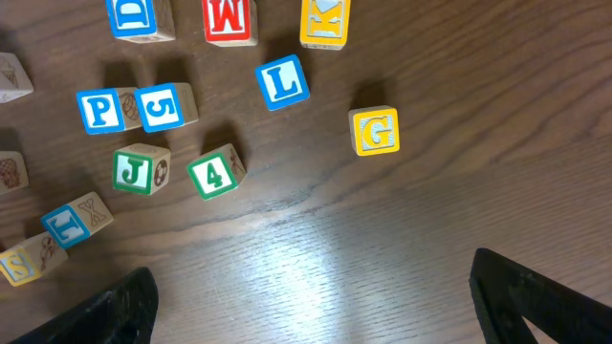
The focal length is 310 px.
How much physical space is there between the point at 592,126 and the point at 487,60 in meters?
0.10

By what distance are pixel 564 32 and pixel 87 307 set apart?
12.23 inches

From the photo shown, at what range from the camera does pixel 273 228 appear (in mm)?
270

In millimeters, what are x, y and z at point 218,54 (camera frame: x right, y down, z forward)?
(-64, -87, 233)

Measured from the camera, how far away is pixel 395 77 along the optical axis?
0.767ft

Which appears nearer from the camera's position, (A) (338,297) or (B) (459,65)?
(B) (459,65)

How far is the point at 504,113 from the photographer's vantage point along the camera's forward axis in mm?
238

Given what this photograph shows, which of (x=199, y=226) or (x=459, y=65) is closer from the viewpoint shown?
(x=459, y=65)

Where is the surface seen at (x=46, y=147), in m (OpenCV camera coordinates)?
(-0.215, -0.019, 0.257)

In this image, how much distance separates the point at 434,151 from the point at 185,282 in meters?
0.25

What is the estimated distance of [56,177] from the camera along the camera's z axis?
0.26 m

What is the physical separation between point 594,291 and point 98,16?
18.59 inches

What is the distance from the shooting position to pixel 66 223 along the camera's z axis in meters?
0.24

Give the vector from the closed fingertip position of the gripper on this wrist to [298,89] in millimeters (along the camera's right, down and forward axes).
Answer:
(-3, -89, 114)

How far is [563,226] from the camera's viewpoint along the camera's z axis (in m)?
0.26

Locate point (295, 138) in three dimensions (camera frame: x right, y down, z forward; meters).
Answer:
(-0.006, -0.026, 0.248)

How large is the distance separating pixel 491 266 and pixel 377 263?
7.91 inches

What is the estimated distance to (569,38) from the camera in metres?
0.22

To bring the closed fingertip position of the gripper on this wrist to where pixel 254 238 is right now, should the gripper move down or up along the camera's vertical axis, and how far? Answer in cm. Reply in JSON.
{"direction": "down", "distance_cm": 2.5}

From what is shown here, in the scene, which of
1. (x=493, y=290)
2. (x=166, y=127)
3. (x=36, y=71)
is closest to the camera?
(x=493, y=290)

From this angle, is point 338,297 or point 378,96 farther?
point 338,297

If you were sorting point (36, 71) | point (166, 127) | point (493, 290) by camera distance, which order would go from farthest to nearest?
point (36, 71)
point (166, 127)
point (493, 290)

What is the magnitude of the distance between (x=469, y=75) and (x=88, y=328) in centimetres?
26.0

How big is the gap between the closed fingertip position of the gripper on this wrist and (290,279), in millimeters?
200

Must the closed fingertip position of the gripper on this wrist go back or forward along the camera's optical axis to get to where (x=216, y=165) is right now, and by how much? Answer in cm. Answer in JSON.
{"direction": "forward", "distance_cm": 13.0}

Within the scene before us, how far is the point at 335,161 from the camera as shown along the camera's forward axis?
25.3cm

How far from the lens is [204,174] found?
0.745 feet
